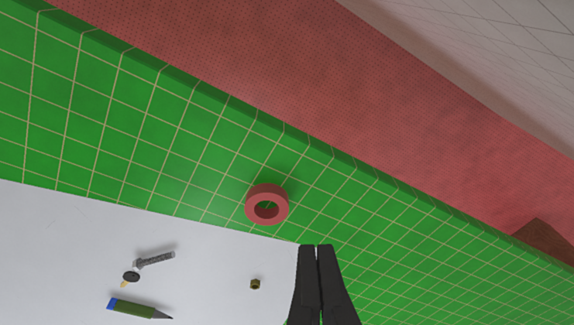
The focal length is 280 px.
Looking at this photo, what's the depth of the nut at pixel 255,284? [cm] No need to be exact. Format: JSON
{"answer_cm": 45}

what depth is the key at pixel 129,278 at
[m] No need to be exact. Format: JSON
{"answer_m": 0.44}

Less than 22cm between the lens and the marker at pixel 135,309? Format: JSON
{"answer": false}

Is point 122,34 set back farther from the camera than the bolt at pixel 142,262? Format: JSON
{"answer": true}

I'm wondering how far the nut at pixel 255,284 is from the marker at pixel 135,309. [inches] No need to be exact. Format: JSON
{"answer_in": 8}

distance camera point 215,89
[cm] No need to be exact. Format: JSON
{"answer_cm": 30}

